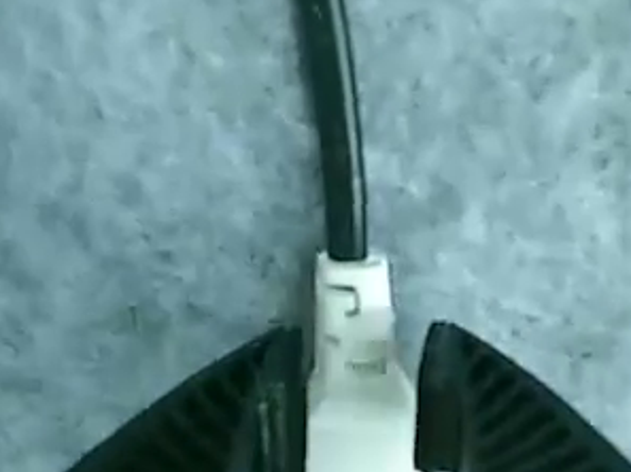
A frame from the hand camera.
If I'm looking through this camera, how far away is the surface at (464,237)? approx. 12.6 centimeters
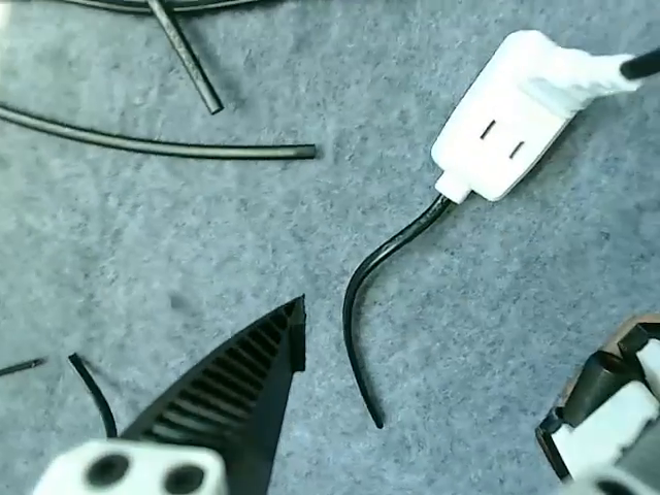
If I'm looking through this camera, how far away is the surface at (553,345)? approx. 20.2 centimeters
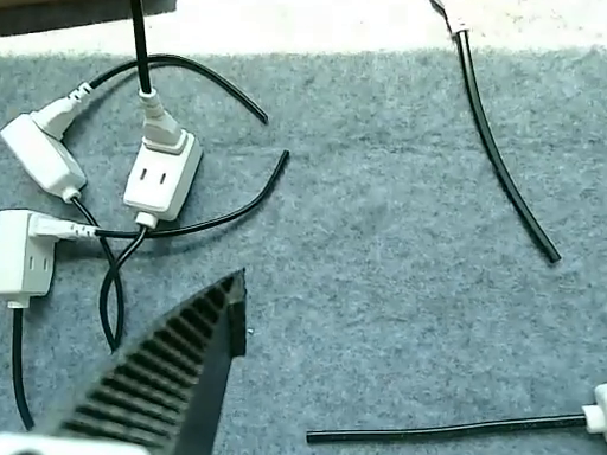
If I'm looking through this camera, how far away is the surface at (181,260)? approx. 30.5 centimeters
